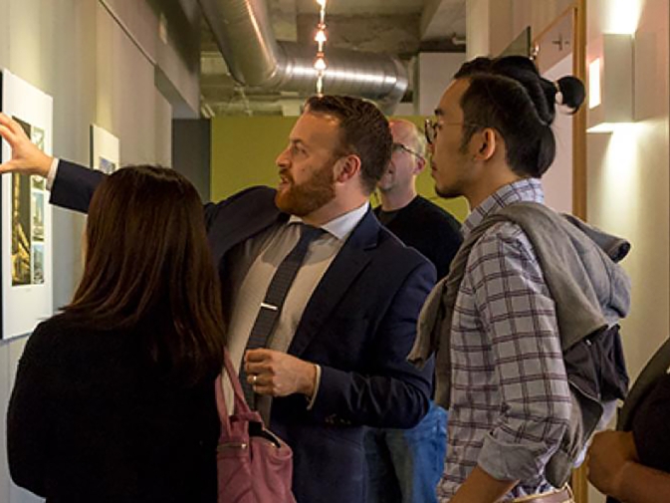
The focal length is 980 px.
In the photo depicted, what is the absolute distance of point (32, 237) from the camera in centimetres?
347

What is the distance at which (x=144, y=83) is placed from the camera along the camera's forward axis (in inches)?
256

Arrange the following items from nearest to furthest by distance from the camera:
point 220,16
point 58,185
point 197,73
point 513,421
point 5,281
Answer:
1. point 513,421
2. point 58,185
3. point 5,281
4. point 220,16
5. point 197,73

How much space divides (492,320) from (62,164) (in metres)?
1.45

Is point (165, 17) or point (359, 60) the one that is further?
point (359, 60)

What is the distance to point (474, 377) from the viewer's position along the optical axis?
1704mm

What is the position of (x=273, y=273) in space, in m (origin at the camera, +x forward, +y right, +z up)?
(2.36, -0.15, -0.05)

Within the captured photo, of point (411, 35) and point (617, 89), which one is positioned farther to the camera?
point (411, 35)

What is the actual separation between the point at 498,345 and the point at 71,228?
3.08 metres

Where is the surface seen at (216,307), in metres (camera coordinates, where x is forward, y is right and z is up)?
(1.84, -0.22, -0.11)

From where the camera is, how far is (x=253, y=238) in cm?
244

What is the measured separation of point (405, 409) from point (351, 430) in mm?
136

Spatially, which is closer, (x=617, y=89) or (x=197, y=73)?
(x=617, y=89)

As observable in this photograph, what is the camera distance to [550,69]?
15.5 ft

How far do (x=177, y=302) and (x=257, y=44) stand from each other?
6.35m

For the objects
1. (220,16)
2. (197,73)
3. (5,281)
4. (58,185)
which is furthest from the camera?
(197,73)

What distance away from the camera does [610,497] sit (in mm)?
1346

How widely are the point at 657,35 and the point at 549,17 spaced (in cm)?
153

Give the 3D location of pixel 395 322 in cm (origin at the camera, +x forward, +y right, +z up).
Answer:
(230, 14, -17)

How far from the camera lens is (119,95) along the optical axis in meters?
5.54

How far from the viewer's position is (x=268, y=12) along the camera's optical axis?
7652 mm

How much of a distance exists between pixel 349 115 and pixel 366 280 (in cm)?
47

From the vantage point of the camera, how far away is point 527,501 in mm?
1710
